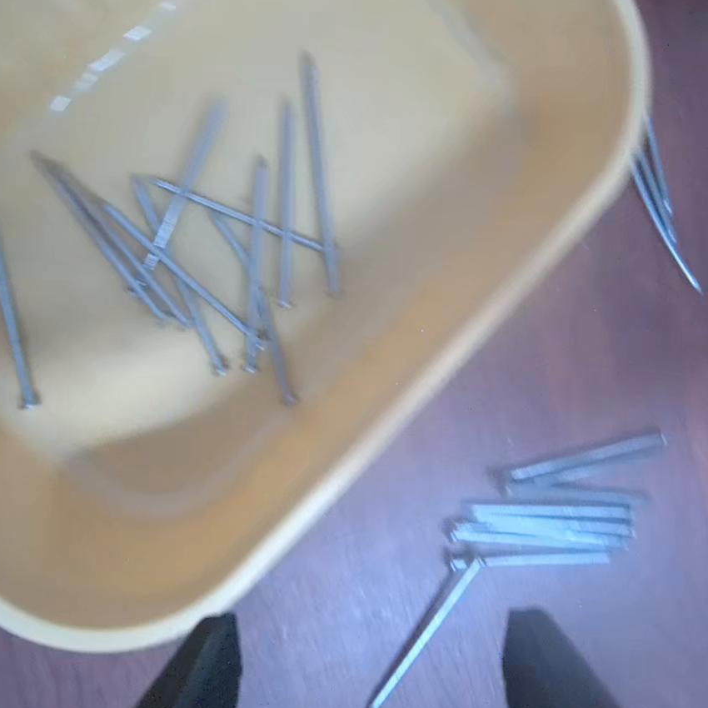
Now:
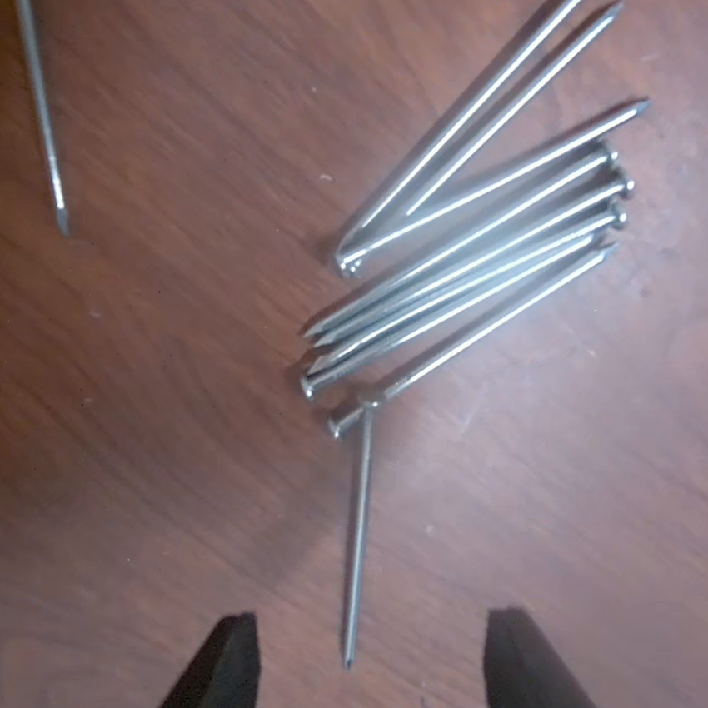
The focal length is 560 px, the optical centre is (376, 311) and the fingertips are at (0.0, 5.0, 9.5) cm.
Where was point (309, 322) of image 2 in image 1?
[475, 502]
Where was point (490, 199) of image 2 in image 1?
[574, 499]
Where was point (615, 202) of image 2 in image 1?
[625, 536]
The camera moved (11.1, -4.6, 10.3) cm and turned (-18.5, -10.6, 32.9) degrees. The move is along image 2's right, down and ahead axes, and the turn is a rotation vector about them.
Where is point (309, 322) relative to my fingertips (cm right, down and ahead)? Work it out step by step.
Match in image 1: (475, 502)
Lens distortion: small
Without the rotation = (475, 502) rotated by (18.5, 10.6, -32.9) degrees = (617, 214)
Shift in x = 617 - 309 = 308 px
Pixels from centre = 617 - 376 = 241 px
Depth = (focal length * move right - pixels from centre * move ahead) / shift = (560 * 11.1 - 241 * 10.3) / 308 = (6216 - 2482.3) / 308 = 3733.7 / 308 = 12.1 cm
Right of the camera = (x - centre x) * depth / focal length = (309 - 376) * 12.1 / 560 = -1.4 cm
Down from the camera = (y - centre y) * depth / focal length = (322 - 311) * 12.1 / 560 = 0.2 cm
From the fingertips = (right, down, depth) - fingertips = (-1.4, 0.2, 12.1) - (0.0, 5.0, 9.5) = (-1.4, -4.8, 2.6) cm
Between the fingers? no
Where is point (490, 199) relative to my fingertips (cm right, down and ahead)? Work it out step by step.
Match in image 1: (574, 499)
Lens distortion: small
Without the rotation = (574, 499) rotated by (18.5, 10.6, -32.9) degrees = (716, 153)
Shift in x = 716 - 490 = 226 px
Pixels from centre = 716 - 376 = 340 px
Depth = (focal length * move right - pixels from centre * move ahead) / shift = (560 * 11.1 - 340 * 10.3) / 226 = (6216 - 3502) / 226 = 2714 / 226 = 12.0 cm
Right of the camera = (x - centre x) * depth / focal length = (490 - 376) * 12.0 / 560 = 2.4 cm
Down from the camera = (y - centre y) * depth / focal length = (199 - 311) * 12.0 / 560 = -2.4 cm
From the fingertips = (right, down, depth) - fingertips = (2.4, -2.4, 12.0) - (0.0, 5.0, 9.5) = (2.4, -7.4, 2.5) cm
Between the fingers? no
